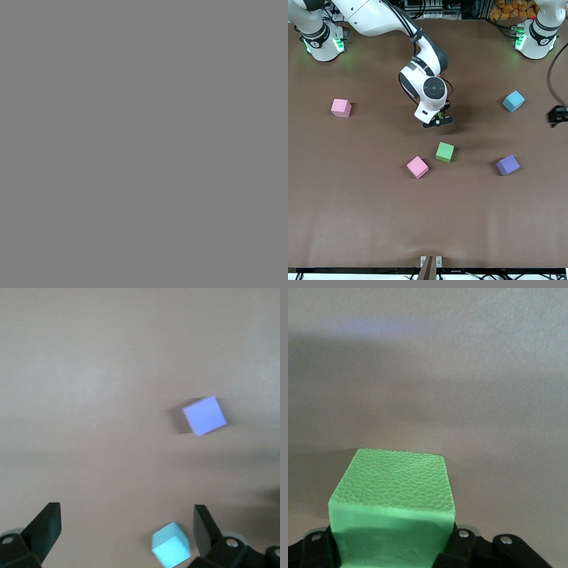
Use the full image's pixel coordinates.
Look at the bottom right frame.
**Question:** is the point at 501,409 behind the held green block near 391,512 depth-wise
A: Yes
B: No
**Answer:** A: Yes

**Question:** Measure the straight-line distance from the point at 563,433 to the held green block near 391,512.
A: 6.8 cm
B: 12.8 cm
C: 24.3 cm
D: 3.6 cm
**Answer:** B: 12.8 cm

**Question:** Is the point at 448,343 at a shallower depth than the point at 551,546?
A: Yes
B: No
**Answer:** A: Yes

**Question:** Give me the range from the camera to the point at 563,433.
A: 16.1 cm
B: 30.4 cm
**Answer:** A: 16.1 cm

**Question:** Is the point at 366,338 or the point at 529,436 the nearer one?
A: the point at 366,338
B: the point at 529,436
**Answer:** A: the point at 366,338

